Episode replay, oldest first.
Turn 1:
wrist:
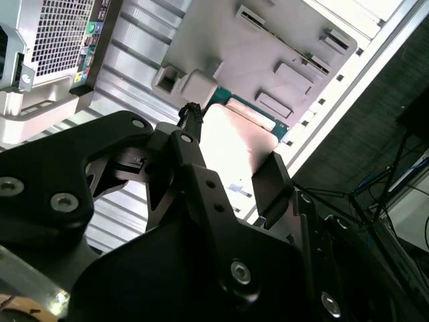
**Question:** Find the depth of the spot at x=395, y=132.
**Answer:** 48.4 in.

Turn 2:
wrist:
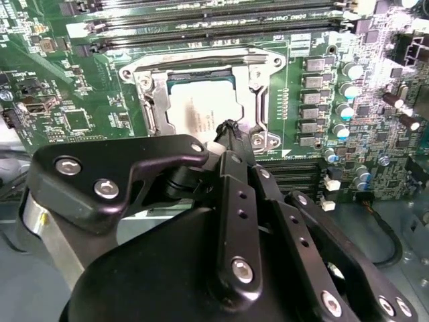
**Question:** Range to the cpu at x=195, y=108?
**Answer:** 6.8 in.

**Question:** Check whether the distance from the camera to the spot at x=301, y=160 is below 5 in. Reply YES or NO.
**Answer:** NO.

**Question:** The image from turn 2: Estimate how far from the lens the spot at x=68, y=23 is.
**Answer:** 6.1 in.

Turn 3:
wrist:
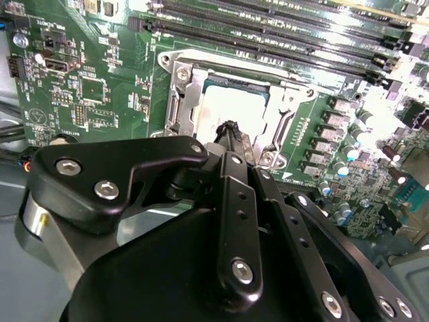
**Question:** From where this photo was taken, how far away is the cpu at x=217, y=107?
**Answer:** 6.8 in.

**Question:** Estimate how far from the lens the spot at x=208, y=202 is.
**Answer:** 4.1 in.

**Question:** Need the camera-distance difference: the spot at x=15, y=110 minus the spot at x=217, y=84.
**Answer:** 1.4 in.

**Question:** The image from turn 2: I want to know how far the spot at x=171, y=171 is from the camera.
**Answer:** 4.3 in.

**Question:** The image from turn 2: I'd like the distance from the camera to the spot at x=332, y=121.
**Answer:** 7.2 in.

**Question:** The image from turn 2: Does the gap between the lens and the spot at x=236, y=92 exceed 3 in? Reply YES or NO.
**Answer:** YES.

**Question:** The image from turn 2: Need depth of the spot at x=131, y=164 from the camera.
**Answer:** 3.4 in.

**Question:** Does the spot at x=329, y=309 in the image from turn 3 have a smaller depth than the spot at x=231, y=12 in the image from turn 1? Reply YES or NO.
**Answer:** YES.

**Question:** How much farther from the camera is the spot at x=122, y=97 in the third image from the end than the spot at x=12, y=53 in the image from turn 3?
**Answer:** 10.0 in.

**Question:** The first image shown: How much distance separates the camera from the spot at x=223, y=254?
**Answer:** 2.6 in.

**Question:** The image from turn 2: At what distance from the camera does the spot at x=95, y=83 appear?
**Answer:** 6.9 in.

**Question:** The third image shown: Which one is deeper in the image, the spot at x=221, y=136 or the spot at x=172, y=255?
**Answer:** The spot at x=221, y=136.

